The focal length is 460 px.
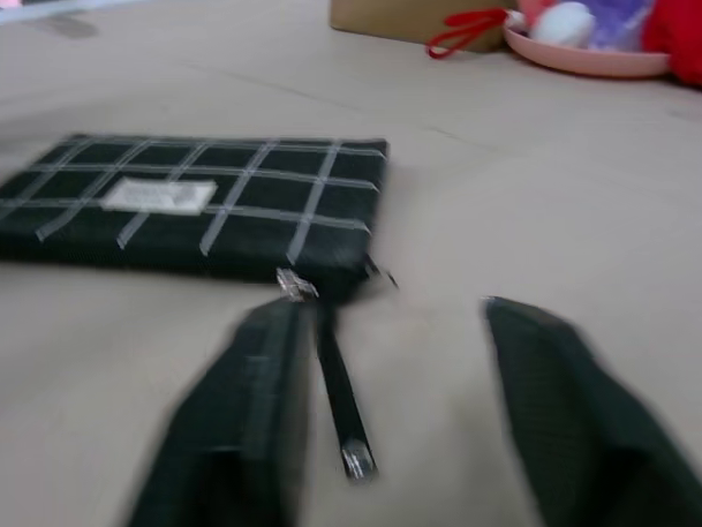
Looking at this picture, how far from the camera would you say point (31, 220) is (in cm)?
21.5

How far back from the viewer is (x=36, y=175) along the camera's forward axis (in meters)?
0.25

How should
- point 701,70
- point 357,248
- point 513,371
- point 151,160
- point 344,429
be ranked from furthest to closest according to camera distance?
point 701,70 > point 151,160 > point 357,248 > point 344,429 > point 513,371

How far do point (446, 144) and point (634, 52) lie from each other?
0.28 meters

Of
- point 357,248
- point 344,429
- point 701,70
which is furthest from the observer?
point 701,70

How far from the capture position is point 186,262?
19.8cm

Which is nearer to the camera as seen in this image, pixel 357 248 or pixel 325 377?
pixel 325 377

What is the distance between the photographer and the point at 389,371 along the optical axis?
0.16 m

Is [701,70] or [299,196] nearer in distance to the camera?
[299,196]

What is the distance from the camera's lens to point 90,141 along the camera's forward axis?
0.905 ft

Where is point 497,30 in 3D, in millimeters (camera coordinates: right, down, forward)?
(159, -252, 490)

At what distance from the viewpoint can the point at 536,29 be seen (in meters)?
0.47

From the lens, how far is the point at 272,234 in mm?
202

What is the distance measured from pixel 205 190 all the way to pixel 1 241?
9.7 centimetres

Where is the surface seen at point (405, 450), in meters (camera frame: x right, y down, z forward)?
(0.016, 0.054, 0.130)

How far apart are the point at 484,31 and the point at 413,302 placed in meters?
0.41

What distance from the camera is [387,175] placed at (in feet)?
0.92

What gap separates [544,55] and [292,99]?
0.857 feet

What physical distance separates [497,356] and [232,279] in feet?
0.46

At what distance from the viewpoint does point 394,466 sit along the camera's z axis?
0.413ft

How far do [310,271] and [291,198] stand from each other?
0.176ft

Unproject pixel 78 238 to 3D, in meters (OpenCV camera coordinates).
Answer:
(-0.124, -0.012, 0.204)
